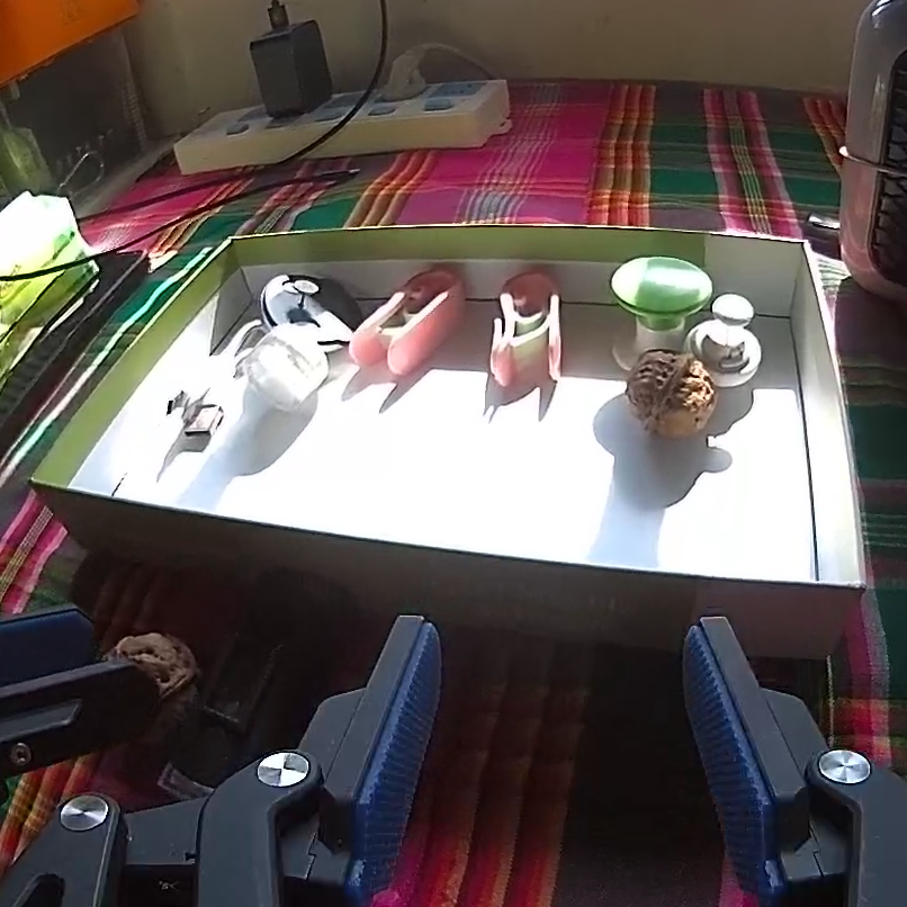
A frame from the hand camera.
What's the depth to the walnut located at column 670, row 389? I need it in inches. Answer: 8.0 in
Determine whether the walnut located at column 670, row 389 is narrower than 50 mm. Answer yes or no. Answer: yes
